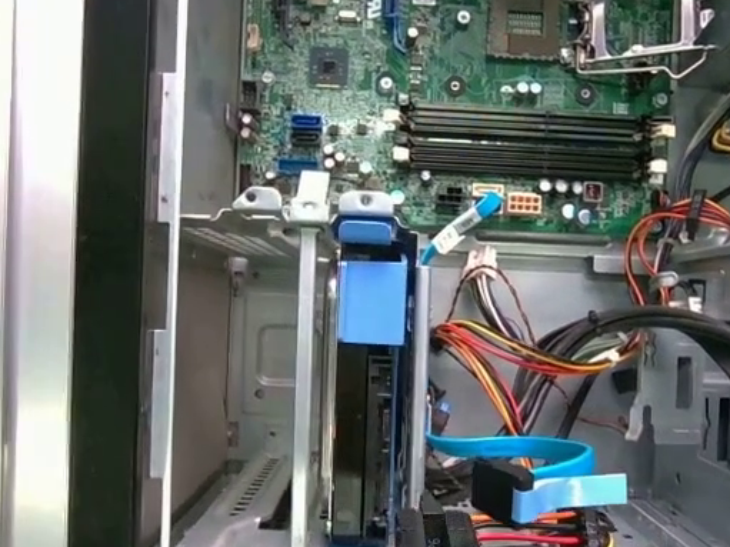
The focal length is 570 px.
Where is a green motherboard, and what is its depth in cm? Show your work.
Pixel: (376, 63)
Edges: (243, 89), (669, 102)
Apparent size = √((669 − 243)² + (102 − 89)²) = 426 px
True size ≈ 24.0 cm
Distance from the camera = focal length × true size / apparent size = 570 × 24.0 / 426 = 32.1 cm
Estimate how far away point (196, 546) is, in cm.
19.0
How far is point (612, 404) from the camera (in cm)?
33.9
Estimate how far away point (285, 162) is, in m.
0.31
